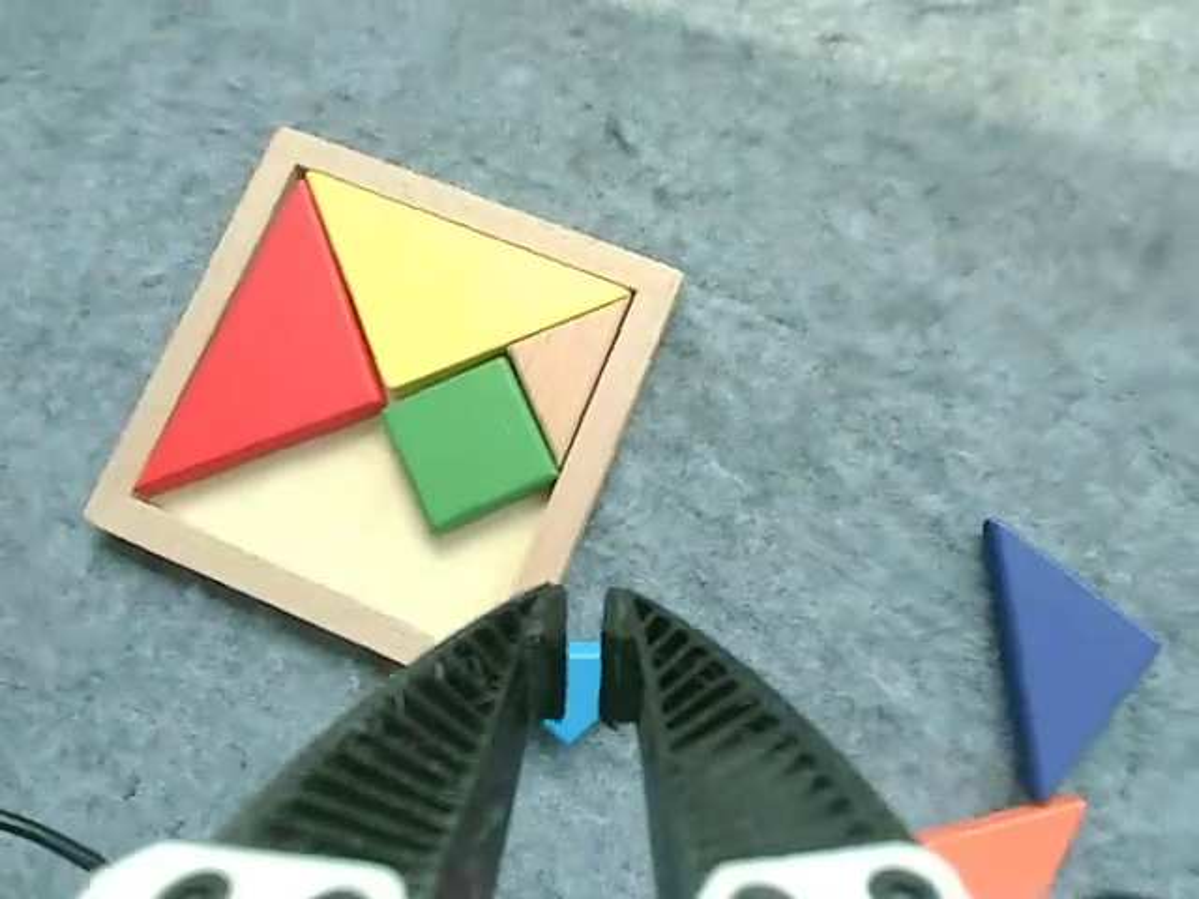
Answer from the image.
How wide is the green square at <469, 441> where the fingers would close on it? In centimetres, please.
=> My estimate is 3.5 cm.
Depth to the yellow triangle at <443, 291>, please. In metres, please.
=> 0.221 m or so.
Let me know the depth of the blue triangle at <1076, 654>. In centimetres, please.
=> It's roughly 19.7 cm from the lens.
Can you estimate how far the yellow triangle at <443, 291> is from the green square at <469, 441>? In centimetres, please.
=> approx 4.1 cm
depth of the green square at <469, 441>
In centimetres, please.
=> Looks like 21.3 cm.
